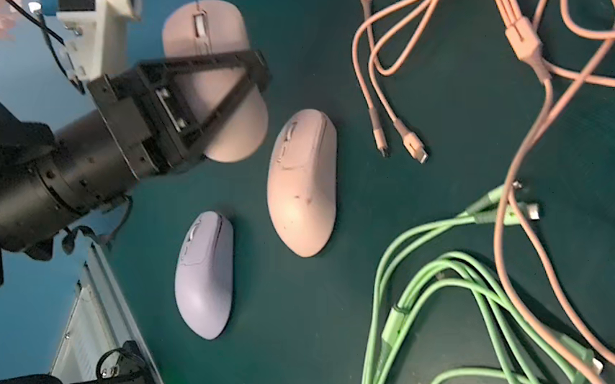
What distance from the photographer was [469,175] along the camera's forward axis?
0.964 feet

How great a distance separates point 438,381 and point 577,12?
21.7cm

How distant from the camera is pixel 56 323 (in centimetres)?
81.6

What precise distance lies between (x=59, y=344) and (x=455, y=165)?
0.72 metres

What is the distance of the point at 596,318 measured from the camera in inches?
8.83

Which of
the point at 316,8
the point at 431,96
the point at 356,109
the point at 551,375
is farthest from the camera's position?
the point at 316,8

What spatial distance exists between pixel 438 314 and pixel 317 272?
4.63 inches

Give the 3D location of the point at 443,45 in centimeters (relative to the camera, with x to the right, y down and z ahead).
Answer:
(9.7, -9.7, 32.7)

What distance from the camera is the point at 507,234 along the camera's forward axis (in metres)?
0.27

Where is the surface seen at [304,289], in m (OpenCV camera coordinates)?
(0.001, 0.071, 0.396)

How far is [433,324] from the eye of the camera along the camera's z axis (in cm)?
29.8

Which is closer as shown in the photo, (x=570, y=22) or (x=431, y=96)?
(x=570, y=22)

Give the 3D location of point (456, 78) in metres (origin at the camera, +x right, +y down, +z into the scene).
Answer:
(0.102, -0.073, 0.314)

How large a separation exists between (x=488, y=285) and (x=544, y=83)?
0.373ft

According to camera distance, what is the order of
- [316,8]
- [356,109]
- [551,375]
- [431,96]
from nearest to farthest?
[551,375]
[431,96]
[356,109]
[316,8]

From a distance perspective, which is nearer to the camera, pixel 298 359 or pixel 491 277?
pixel 491 277

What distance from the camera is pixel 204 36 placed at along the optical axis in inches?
12.53

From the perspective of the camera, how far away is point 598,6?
0.807ft

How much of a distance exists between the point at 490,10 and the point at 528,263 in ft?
0.51

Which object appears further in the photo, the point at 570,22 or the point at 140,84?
the point at 140,84

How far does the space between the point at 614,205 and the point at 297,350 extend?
0.25 metres

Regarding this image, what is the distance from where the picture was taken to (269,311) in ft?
1.40

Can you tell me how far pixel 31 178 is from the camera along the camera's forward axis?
1.062 feet
